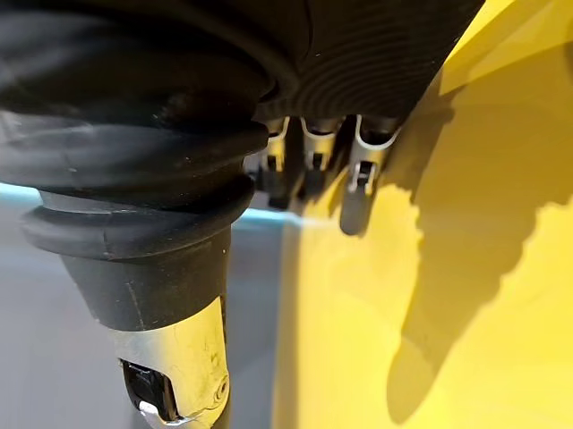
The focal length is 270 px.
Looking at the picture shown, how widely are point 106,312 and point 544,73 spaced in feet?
0.548

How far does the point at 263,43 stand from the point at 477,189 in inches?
4.44

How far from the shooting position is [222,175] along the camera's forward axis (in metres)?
0.067

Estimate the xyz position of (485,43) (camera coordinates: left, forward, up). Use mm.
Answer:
(-98, 127, 86)

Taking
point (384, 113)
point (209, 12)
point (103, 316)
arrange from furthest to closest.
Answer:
point (384, 113) > point (103, 316) > point (209, 12)

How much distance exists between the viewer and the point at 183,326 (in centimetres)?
7.5

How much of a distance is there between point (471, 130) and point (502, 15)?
50 millimetres

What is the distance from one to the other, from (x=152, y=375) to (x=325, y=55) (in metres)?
0.105

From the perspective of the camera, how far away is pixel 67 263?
0.215ft

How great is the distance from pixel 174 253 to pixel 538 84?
0.467 ft

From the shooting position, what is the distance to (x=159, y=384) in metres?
0.082

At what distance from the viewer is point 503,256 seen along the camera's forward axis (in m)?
0.104

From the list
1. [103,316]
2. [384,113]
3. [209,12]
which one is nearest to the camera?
[209,12]

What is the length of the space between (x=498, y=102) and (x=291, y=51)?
0.109 metres

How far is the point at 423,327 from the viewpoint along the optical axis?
13.7cm

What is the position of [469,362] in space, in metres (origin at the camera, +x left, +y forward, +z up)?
(-0.079, 0.113, -0.058)

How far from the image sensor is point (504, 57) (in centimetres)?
11.7

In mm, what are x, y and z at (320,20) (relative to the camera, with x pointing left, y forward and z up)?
(-10, 64, 48)

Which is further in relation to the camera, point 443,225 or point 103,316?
point 443,225

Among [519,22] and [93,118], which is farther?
[519,22]

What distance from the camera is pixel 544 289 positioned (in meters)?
0.093

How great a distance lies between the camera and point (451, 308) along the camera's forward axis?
0.122 m
